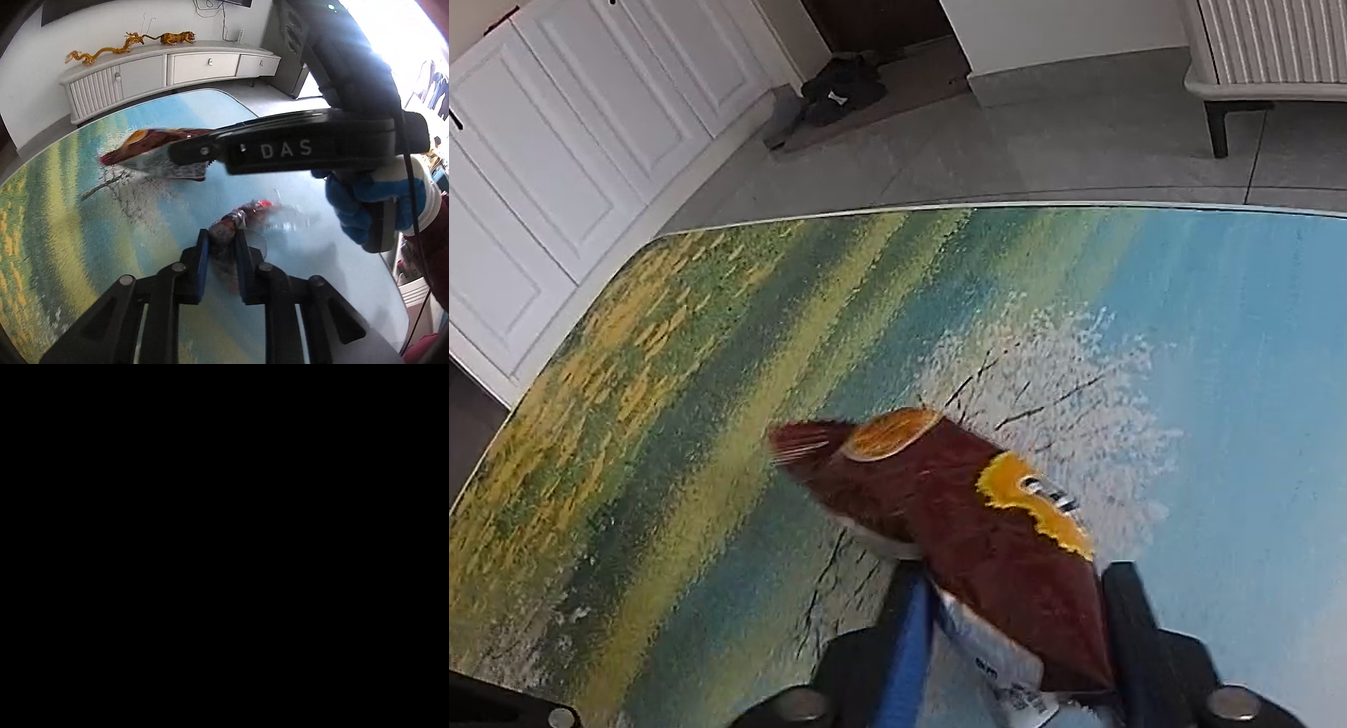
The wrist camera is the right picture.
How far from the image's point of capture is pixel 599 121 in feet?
6.109

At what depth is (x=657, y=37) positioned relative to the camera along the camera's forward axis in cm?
195.0

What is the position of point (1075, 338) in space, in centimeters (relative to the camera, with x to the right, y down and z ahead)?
(5.3, -0.8, 19.1)

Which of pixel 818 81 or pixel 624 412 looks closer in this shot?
pixel 624 412

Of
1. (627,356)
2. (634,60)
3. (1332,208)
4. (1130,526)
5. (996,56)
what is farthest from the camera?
(634,60)

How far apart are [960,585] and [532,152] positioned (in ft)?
6.850

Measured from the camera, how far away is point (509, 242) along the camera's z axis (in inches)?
66.81

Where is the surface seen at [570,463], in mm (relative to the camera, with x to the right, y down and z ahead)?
(-176, 48, 315)

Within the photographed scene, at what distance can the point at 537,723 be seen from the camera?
0.124 m

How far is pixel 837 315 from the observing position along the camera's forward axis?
0.265 m

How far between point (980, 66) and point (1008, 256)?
53.90 inches

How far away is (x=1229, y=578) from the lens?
121 mm

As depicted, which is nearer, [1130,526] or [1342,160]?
[1130,526]

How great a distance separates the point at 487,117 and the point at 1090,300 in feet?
6.672

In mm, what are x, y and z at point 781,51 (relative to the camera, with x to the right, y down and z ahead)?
(-464, -1143, 2195)

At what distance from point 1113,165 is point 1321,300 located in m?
1.011

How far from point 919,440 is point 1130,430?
0.059 metres

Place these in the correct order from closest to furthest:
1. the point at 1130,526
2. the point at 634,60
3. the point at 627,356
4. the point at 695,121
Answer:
the point at 1130,526, the point at 627,356, the point at 634,60, the point at 695,121

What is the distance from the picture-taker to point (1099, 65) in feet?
4.048

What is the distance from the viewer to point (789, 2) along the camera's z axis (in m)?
2.168

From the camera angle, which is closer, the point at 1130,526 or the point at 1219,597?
the point at 1219,597

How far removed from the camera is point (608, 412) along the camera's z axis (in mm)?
326

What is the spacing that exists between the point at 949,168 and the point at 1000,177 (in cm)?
16.3
